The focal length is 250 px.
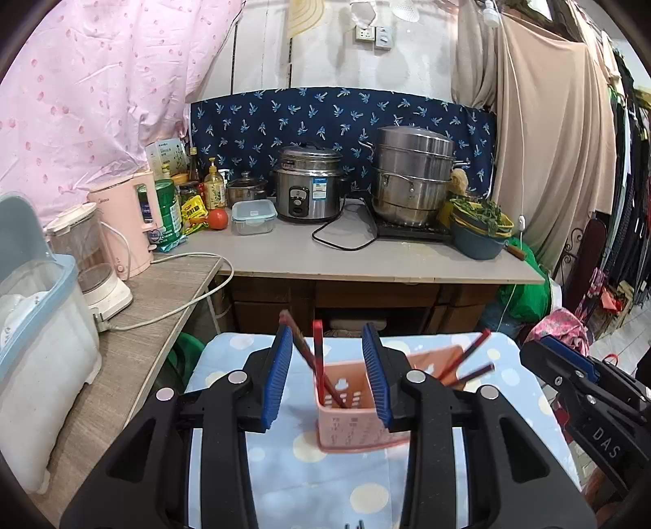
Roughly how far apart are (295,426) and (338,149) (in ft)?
3.369

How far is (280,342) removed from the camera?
0.105 m

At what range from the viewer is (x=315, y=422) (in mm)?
323

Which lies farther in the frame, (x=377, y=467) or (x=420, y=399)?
(x=377, y=467)

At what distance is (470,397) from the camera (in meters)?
0.067

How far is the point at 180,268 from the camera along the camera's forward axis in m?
0.554

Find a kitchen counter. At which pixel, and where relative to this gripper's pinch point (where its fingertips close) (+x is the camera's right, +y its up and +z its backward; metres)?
(366, 261), offset (0.111, 0.043, -0.554)

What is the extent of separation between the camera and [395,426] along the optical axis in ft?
0.211

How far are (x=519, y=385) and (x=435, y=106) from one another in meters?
1.099

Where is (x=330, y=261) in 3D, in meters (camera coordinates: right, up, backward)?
(0.012, 0.008, -0.674)

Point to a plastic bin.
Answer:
[37,346]

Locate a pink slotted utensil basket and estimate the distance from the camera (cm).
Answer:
[354, 411], 21.0 cm

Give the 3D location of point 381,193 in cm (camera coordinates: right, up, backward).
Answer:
(18.3, 23.8, -80.5)

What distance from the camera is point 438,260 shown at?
71.4cm

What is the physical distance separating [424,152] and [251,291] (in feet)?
2.298

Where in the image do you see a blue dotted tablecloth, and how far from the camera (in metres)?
(285, 468), 0.254 metres

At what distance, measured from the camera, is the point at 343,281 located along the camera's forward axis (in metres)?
0.735

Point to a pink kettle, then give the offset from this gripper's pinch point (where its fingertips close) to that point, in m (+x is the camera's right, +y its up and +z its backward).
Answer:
[126,228], offset (-0.482, 0.121, -0.328)

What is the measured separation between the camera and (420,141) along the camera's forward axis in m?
0.651

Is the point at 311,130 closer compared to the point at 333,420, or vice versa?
the point at 333,420

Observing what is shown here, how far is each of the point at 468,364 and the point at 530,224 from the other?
3.650ft

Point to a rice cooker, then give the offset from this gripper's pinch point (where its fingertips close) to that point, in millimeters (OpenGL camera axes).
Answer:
(309, 187), offset (-55, 289, -677)

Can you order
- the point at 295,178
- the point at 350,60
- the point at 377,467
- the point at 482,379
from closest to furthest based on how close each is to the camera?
the point at 377,467, the point at 482,379, the point at 295,178, the point at 350,60
